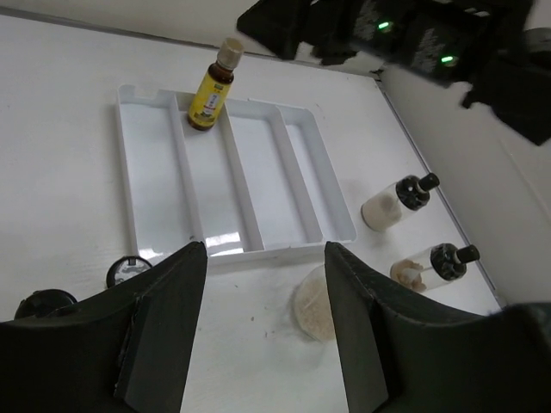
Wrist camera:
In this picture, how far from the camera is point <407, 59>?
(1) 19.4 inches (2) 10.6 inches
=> (2)
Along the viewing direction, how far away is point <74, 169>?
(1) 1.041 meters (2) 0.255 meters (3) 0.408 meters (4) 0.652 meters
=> (3)
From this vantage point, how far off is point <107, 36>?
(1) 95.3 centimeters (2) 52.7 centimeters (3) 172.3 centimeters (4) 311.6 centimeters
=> (2)
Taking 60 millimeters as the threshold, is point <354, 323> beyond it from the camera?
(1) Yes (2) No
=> (1)
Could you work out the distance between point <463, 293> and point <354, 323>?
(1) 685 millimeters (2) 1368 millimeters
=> (1)
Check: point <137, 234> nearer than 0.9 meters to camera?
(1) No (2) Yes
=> (2)
